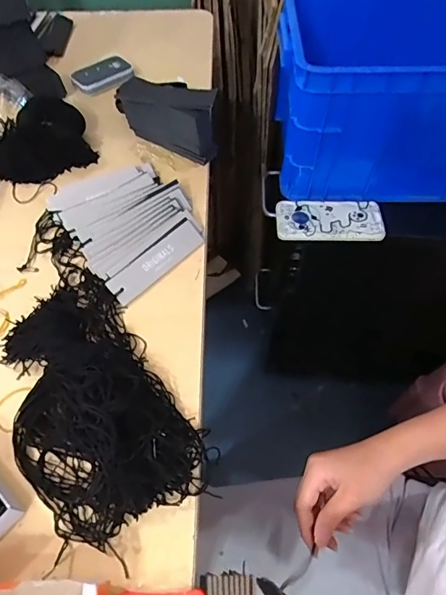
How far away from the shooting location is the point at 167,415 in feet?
1.192

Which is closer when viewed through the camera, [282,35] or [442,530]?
[442,530]

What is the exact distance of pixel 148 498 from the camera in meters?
0.323

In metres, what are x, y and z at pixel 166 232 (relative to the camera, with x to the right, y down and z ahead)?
(-0.067, -0.077, 0.476)

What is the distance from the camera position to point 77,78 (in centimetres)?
67.0

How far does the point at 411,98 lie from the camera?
1.666 ft

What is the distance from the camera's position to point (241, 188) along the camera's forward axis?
3.349ft

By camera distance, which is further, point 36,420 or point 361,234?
point 361,234

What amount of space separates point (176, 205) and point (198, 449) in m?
0.290

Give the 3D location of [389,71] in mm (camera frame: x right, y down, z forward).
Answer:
(201, -274, 488)

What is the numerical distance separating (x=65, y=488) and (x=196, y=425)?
0.396 ft

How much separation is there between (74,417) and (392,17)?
819 millimetres

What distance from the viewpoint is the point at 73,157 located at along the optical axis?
22.11 inches

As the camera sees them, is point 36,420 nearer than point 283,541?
Yes

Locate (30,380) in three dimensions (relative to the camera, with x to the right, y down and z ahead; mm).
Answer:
(-187, 81, 393)

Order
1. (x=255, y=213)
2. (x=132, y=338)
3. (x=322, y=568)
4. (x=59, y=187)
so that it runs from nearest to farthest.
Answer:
(x=132, y=338) → (x=322, y=568) → (x=59, y=187) → (x=255, y=213)

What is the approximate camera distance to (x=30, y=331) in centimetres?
40.1

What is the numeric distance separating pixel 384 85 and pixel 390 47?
40.0cm

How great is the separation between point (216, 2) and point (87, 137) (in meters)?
0.742

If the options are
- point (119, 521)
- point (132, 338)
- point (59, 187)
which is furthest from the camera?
point (59, 187)

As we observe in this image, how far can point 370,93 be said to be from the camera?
1.657 feet

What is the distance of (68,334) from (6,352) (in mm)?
66

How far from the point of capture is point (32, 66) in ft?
1.940
